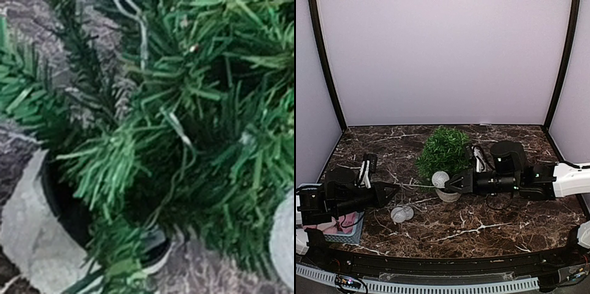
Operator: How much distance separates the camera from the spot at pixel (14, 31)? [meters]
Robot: The spot at pixel (14, 31) lies at roughly 0.442 m from the camera.
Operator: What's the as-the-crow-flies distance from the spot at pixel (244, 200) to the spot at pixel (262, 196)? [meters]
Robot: distance from the spot at pixel (244, 200) to the spot at pixel (262, 196) is roughly 0.008 m
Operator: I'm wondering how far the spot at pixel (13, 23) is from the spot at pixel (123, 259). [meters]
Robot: Straight-line distance, the spot at pixel (123, 259) to the spot at pixel (13, 23): 0.340 m.
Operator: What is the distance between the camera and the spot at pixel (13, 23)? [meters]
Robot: The image puts the spot at pixel (13, 23) at a depth of 0.450 m.
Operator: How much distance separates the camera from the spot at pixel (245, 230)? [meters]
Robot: The scene depth at the spot at pixel (245, 230) is 0.195 m.
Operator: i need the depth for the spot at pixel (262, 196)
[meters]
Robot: In this image, the depth of the spot at pixel (262, 196) is roughly 0.186 m.
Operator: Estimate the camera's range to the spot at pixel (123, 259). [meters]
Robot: In camera coordinates, the spot at pixel (123, 259) has a depth of 0.177 m.
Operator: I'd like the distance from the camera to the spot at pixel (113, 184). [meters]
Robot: The distance from the camera to the spot at pixel (113, 184) is 0.174 m.
